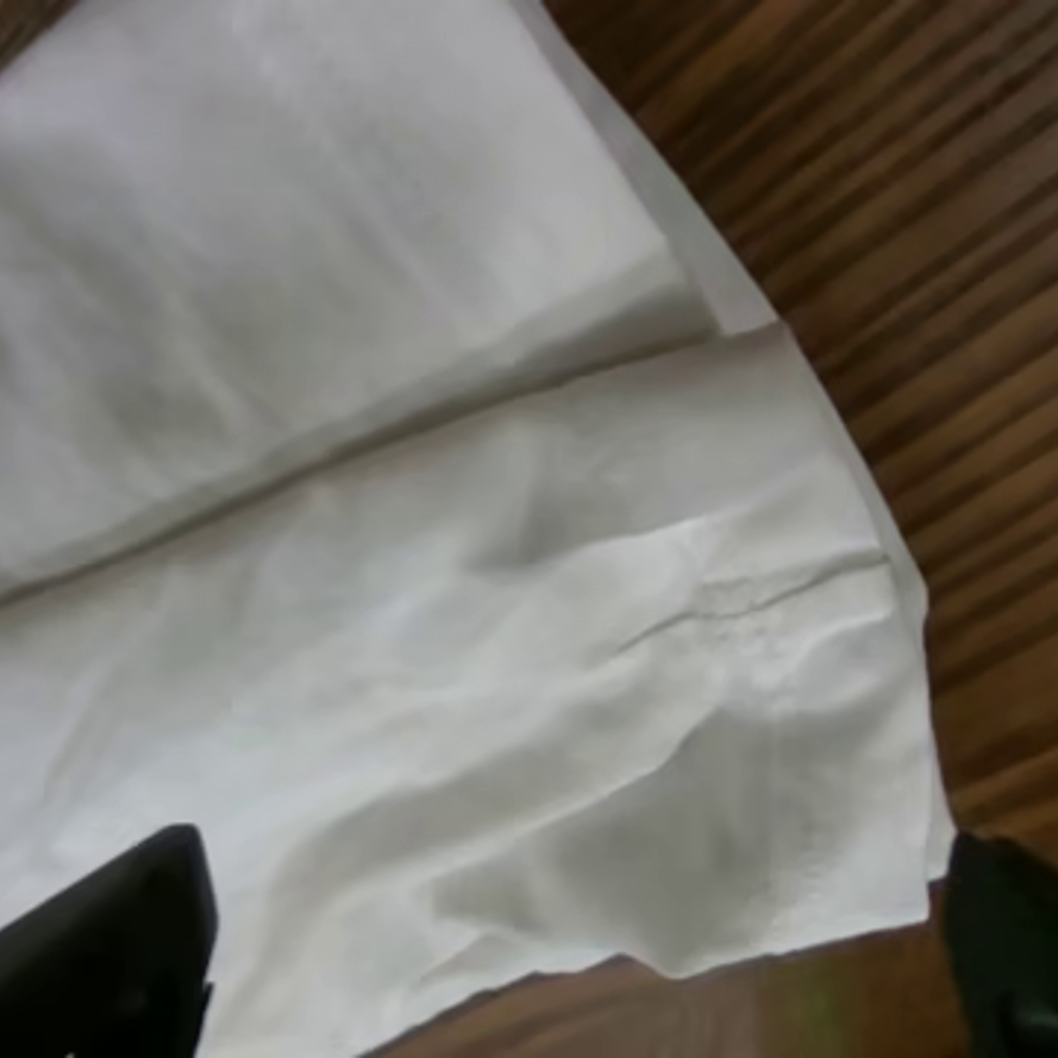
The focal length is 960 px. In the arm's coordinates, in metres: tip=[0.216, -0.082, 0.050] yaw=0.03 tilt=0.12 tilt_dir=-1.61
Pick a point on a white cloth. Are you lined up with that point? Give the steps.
White cloth: at (506, 680)
Where the gripper would land: (604, 589)
Offset right in the image: about -0.015 m
Offset up in the image: about -0.020 m
Image right, in the arm's axes = (cos(yaw), sin(yaw)) = (cos(0.03), sin(0.03)) = (1.000, 0.030)
Image up, in the arm's axes = (-sin(yaw), cos(yaw)) = (-0.030, 1.000)
Move = offset right * image right + offset up * image up = -0.015 * (1.000, 0.030) + (-0.020) * (-0.030, 1.000) = (-0.014, -0.020) m
Target = tip + move = (0.216, -0.082) + (-0.014, -0.020) = (0.202, -0.102) m
Distance to move = sqrt((-0.014)^2 + (-0.020)^2) = 0.024 m
Lined up (within 0.02 m)? 0.024 >= 0.02, so no
